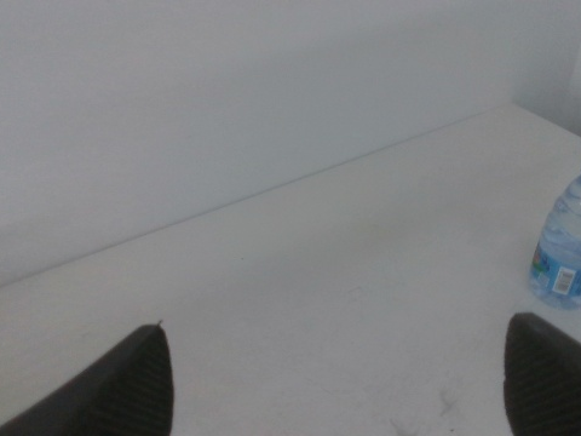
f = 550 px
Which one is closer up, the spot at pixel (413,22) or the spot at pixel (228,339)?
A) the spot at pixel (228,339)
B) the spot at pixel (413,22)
A)
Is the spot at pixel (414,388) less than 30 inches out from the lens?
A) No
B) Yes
B)
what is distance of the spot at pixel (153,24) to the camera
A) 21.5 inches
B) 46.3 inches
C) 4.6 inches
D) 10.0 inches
A)
